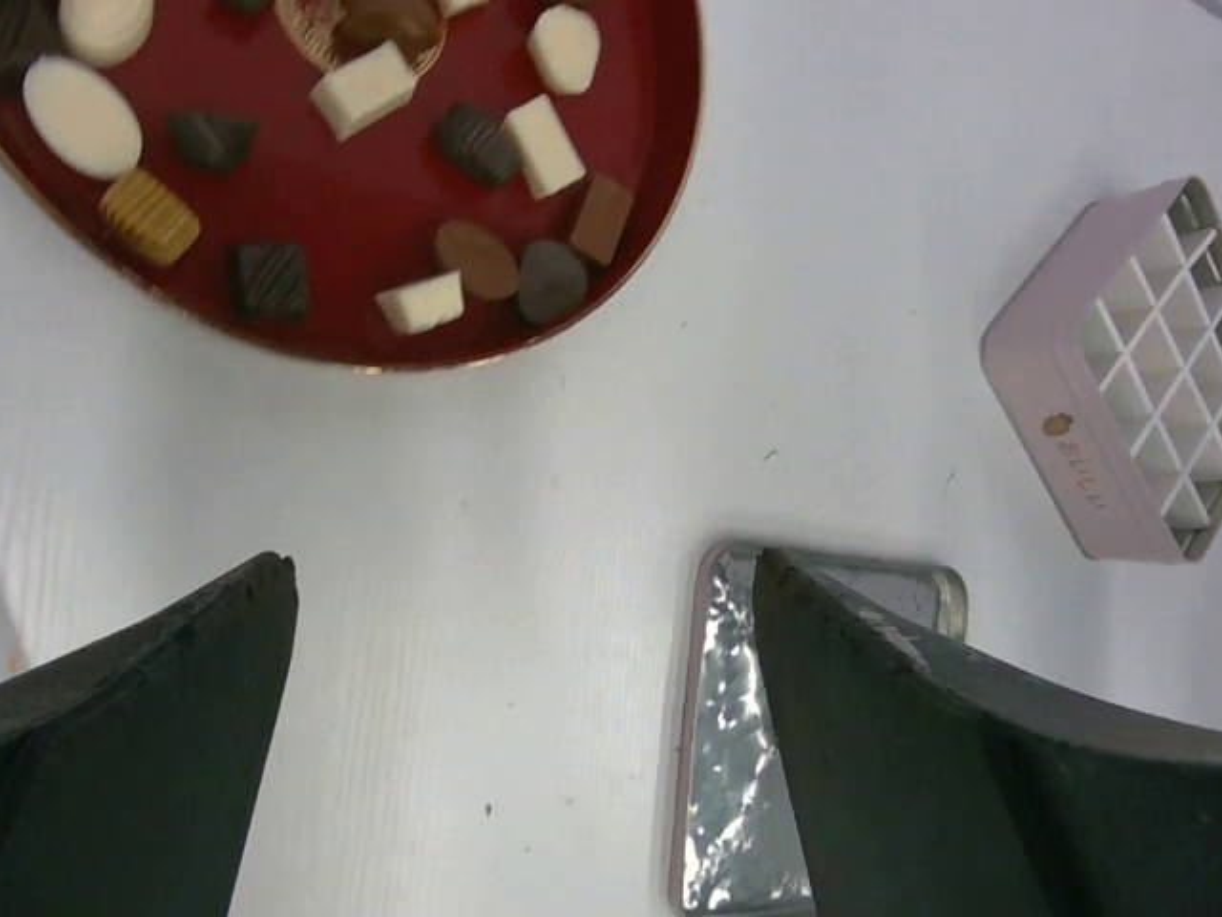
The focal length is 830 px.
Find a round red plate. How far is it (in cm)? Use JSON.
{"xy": [354, 199], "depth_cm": 31.8}
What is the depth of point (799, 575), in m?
0.124
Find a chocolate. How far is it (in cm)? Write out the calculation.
Pixel: (476, 148)
Endpoints: (445, 114), (510, 178)
Apparent size = sqrt((510 - 445)**2 + (178 - 114)**2) = 91 px
Actual size ~ 3.5 cm
Distance from the camera = focal length * actual size / apparent size = 830 * 3.5 / 91 = 31.9 cm
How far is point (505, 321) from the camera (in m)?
0.336
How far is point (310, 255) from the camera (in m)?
0.309
